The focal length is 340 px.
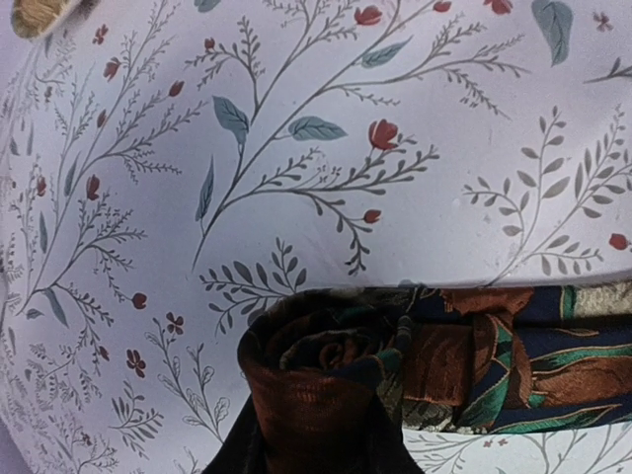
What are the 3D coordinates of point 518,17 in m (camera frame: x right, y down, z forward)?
(0.083, -0.086, 0.099)

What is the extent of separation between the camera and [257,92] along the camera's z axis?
0.134 m

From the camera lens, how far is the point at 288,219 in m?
0.132

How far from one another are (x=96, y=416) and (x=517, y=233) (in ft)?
0.912

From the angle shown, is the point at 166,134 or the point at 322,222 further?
the point at 166,134

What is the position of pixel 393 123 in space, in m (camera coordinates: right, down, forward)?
(0.030, -0.040, 0.118)

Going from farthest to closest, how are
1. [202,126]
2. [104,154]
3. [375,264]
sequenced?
[104,154]
[202,126]
[375,264]

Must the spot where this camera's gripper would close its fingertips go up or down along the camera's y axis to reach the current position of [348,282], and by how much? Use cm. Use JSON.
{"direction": "up", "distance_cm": 3.3}

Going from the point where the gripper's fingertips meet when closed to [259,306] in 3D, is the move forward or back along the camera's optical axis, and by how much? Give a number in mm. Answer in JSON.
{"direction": "forward", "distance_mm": 44}

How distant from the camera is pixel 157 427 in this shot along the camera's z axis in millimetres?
163

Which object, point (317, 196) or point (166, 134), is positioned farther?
point (166, 134)

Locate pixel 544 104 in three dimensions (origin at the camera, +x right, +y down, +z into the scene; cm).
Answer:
(8.6, -4.8, 9.9)

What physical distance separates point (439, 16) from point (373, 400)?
5.36 inches

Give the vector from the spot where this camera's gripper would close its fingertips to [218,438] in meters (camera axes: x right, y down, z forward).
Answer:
(-0.050, 0.056, 0.055)

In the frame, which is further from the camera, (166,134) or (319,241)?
(166,134)

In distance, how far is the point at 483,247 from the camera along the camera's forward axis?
11.0cm

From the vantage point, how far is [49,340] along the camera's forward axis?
19.8cm

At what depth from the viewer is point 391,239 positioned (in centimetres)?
12.0

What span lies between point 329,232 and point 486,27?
0.105 meters

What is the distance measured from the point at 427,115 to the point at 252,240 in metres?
0.084

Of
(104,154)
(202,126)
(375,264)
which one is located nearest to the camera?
(375,264)

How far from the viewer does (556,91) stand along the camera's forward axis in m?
0.097

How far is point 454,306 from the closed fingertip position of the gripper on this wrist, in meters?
0.057

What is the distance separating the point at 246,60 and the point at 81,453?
0.327 metres

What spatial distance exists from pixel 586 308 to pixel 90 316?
0.255 metres

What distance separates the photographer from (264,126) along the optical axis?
134 millimetres

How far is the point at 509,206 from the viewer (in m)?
0.106
